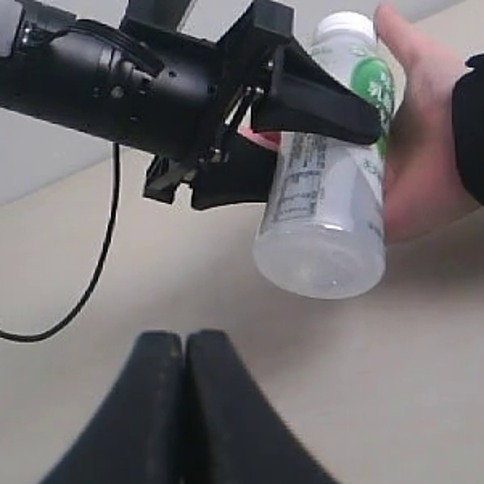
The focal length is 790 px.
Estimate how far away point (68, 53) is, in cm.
37.4
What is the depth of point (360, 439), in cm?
39.0
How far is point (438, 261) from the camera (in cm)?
45.2
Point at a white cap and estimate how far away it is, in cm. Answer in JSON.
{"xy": [348, 23], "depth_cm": 45.8}
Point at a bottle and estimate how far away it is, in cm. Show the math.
Location: (319, 245)
Endpoints: (278, 152), (383, 158)
Size in pixels = √((383 - 278)² + (158 - 152)²) = 105 px
Physical size ≈ 5.2 cm
Distance from the camera = focal length · physical size / size in pixels = 790 · 5.2 / 105 = 39.1 cm
